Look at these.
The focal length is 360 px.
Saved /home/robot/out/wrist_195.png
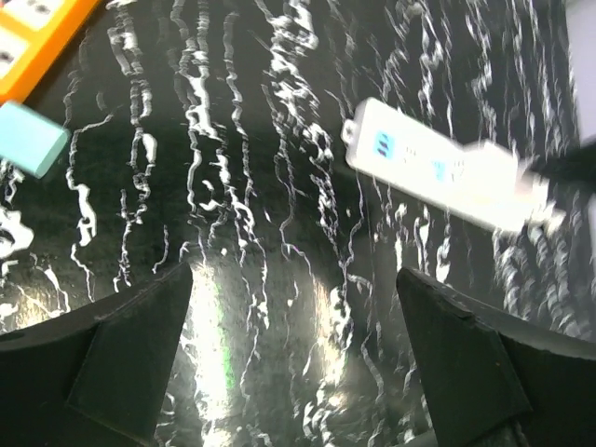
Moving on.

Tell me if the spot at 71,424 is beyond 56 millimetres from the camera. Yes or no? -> Yes.
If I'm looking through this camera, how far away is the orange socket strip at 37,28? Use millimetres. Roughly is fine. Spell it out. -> Two hundred eighty millimetres.
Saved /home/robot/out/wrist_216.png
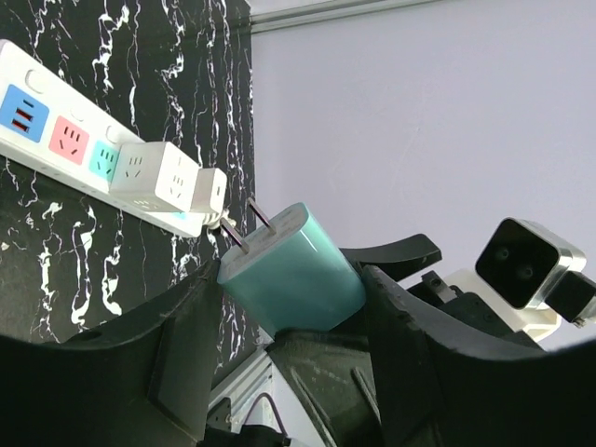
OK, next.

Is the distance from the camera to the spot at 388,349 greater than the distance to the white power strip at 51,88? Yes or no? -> No.
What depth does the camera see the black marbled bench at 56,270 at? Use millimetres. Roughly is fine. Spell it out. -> Three hundred forty-four millimetres.
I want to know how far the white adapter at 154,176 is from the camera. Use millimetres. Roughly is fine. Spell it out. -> Three hundred fifty-three millimetres.
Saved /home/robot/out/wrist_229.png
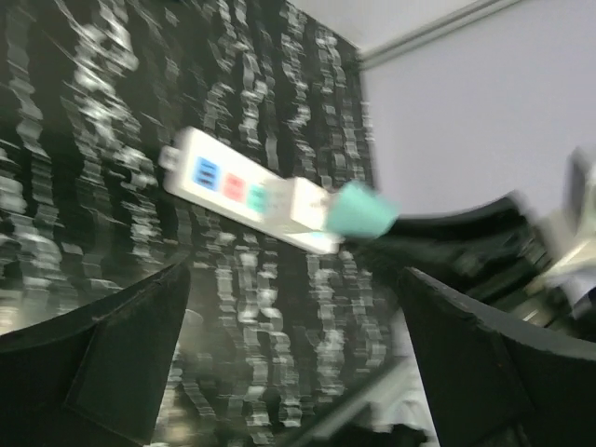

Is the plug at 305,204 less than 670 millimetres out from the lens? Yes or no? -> Yes.
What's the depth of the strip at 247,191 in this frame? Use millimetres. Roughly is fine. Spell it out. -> Four hundred seventy-two millimetres.
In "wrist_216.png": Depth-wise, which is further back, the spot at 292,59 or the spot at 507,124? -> The spot at 292,59.
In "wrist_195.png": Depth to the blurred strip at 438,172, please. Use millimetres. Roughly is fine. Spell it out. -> Four hundred fifty-eight millimetres.
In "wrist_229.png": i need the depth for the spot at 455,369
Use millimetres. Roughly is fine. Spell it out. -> Ninety-seven millimetres.
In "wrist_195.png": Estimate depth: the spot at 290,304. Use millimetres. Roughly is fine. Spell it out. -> Three hundred ninety millimetres.
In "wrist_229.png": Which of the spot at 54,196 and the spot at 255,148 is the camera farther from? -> The spot at 255,148.
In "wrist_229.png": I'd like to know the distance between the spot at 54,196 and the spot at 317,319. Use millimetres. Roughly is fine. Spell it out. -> Four hundred twelve millimetres.
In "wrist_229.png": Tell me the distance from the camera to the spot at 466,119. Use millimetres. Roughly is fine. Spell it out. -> Seven hundred sixty-one millimetres.
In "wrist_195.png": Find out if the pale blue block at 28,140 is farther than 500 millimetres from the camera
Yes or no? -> No.
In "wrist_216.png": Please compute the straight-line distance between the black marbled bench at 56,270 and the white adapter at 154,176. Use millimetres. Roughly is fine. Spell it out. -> One hundred twenty-nine millimetres.
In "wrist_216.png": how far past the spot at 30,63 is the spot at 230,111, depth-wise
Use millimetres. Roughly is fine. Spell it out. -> Three hundred eighty-two millimetres.
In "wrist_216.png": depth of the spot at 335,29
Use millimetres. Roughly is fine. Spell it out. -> Seven hundred fifty-four millimetres.
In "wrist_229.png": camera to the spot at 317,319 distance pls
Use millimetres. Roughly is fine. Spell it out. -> Five hundred ninety-nine millimetres.
